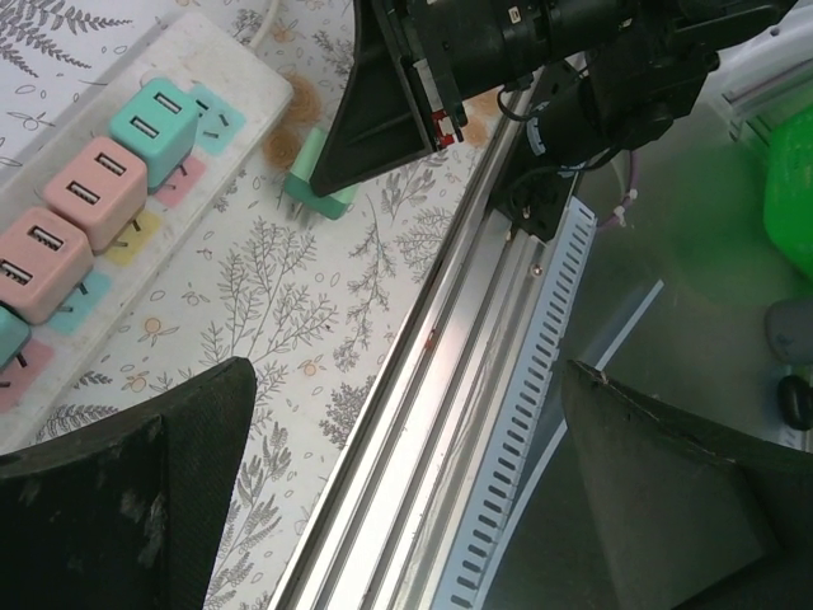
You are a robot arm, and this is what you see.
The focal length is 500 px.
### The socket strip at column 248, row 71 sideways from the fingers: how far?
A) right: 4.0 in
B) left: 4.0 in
B

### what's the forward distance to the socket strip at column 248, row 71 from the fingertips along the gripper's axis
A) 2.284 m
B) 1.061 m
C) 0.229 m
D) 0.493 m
C

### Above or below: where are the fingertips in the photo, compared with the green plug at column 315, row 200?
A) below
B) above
A

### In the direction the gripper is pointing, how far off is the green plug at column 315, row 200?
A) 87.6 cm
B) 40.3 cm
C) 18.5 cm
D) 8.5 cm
C

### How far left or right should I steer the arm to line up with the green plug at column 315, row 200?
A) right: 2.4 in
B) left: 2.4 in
B

